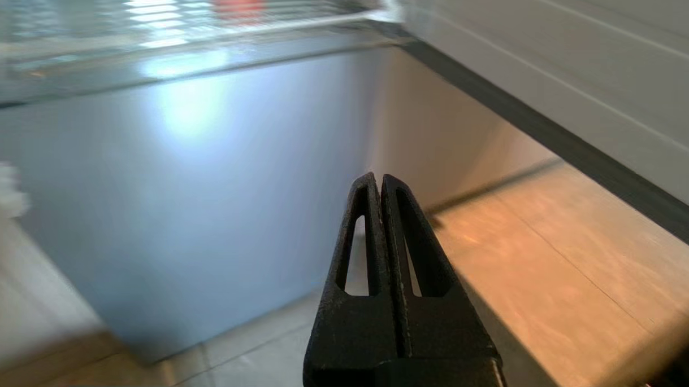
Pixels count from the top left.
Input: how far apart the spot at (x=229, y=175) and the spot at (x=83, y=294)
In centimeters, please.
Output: The distance from the spot at (x=229, y=175) to the spot at (x=83, y=294) is 35.0 cm.
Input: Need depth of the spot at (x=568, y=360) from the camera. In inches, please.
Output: The spot at (x=568, y=360) appears at a camera distance of 38.8 in.
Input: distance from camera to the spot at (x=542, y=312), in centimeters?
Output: The spot at (x=542, y=312) has a depth from the camera of 108.6 cm.
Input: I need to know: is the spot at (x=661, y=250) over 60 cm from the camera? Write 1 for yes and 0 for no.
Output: 1
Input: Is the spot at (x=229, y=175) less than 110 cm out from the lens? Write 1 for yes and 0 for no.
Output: 1
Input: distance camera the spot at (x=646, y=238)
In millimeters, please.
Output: Measured from the camera, the spot at (x=646, y=238) is 1298 mm away.
